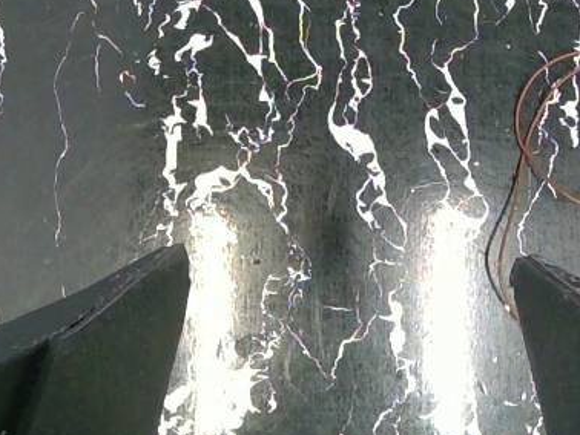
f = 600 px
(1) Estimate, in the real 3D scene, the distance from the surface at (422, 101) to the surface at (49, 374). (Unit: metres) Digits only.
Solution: 0.28
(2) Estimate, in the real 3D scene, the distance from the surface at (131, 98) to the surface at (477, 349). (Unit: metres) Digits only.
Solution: 0.24
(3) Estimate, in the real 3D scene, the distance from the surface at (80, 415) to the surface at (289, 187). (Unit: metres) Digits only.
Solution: 0.25
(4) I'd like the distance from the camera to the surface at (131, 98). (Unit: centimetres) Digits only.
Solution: 34
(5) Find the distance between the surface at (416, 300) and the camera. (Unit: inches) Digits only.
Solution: 13
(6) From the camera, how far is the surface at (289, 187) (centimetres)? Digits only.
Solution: 34
